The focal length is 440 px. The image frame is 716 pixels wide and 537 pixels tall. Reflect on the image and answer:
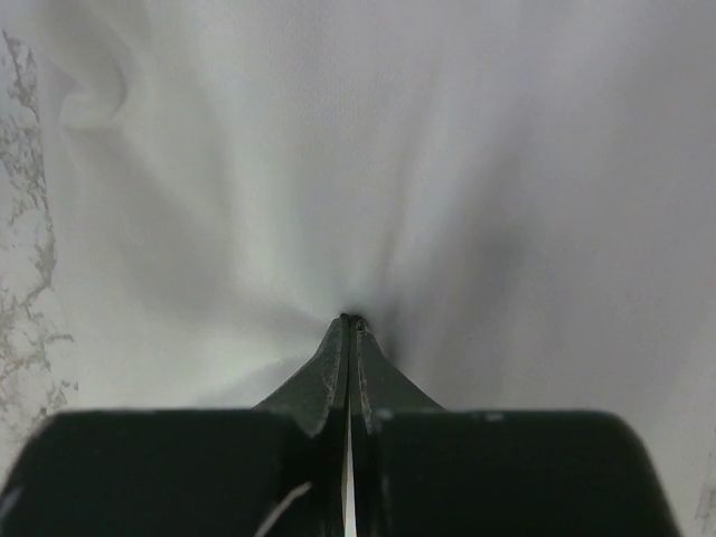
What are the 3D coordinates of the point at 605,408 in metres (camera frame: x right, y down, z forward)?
(0.083, 0.046, 0.143)

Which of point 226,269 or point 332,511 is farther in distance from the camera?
point 226,269

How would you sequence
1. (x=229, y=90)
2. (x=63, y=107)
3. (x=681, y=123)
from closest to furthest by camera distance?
(x=681, y=123) < (x=229, y=90) < (x=63, y=107)

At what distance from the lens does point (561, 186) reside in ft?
0.448

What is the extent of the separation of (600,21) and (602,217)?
5.8 centimetres

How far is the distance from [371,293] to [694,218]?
0.330 ft

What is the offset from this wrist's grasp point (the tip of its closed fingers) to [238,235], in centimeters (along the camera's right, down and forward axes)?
(-3.9, -3.3, 0.4)

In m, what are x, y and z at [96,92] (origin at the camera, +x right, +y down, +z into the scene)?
(-0.100, -0.069, 0.167)

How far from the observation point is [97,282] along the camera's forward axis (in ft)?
0.577

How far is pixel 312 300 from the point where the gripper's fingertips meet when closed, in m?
0.017

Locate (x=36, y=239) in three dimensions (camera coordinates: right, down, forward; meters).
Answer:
(-0.138, -0.013, 0.187)

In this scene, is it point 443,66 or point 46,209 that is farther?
point 46,209

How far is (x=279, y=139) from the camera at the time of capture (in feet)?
0.475

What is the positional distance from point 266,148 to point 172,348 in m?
0.084

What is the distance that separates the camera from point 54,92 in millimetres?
172

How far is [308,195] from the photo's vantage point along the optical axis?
146 mm

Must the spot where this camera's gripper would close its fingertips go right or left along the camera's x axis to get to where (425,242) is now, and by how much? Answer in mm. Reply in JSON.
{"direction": "right", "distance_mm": 25}

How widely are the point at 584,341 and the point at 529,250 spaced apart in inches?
1.38

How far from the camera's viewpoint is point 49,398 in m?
0.200

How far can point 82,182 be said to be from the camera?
174 millimetres

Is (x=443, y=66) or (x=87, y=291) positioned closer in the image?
(x=443, y=66)

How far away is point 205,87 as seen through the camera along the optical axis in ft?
0.499

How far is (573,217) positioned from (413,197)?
0.051m

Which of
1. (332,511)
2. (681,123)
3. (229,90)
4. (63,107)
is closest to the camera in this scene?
(332,511)

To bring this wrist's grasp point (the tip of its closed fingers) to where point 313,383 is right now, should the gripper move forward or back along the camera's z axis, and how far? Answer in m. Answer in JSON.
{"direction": "back", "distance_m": 0.058}

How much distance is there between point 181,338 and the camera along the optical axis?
16.4 cm

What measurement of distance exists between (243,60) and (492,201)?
9.5 centimetres
